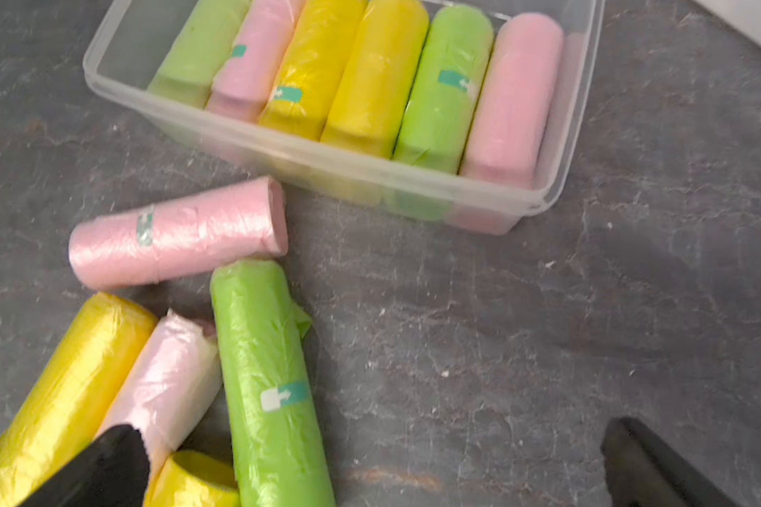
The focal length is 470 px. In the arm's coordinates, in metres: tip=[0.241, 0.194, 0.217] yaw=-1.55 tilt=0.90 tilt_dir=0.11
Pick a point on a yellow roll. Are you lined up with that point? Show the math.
Yellow roll: pixel (58, 421)
Going straight down, the gripper lands at: (410, 440)
Gap right in the image: about -0.200 m
Gap up in the image: about 0.007 m
Image right, in the arm's axes = (cos(yaw), sin(yaw)) = (cos(-1.55), sin(-1.55)) = (0.021, -1.000)
Image up, in the arm's axes = (-sin(yaw), cos(yaw)) = (1.000, 0.021)
Move = gap right * image right + gap up * image up = -0.200 * (0.021, -1.000) + 0.007 * (1.000, 0.021) = (0.003, 0.200) m
New position = tip + move = (0.241, 0.194) + (0.003, 0.200) = (0.244, 0.394) m
Length of the move = sqrt(0.003^2 + 0.200^2) = 0.200 m
Lined up (within 0.02 m)? 0.200 >= 0.02, so no
